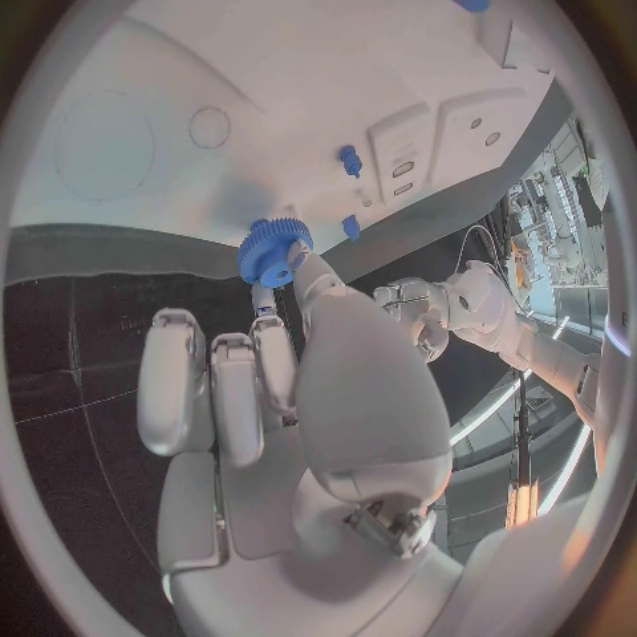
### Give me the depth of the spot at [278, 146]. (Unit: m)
0.100 m.

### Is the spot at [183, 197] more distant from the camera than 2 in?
Yes.

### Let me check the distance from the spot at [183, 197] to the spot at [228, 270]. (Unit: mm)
140 mm.

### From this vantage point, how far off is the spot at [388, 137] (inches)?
4.2 in.

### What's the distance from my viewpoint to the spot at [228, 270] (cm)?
23.7 cm.

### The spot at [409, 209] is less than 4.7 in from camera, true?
No.

